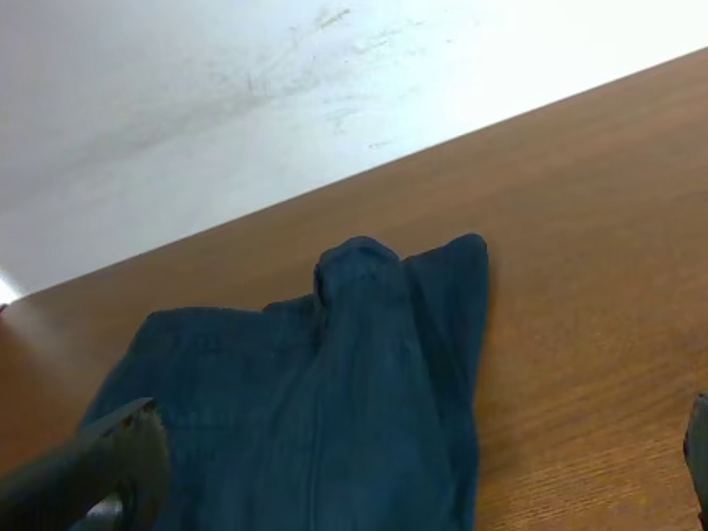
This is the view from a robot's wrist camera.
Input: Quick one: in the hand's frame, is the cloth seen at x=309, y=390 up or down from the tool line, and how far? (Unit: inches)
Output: The gripper's vertical error to the cloth seen at x=309, y=390, expressed in its own frame, is 4.6 in down.
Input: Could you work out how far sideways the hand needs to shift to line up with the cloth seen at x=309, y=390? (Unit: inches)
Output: Relative to the jaws, the side-to-side position of the cloth seen at x=309, y=390 is 2.4 in to the left.
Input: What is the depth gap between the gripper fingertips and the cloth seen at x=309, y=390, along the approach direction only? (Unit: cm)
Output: Along the gripper's pointing direction, the cloth seen at x=309, y=390 lies ahead of the fingertips by 13.8 cm.
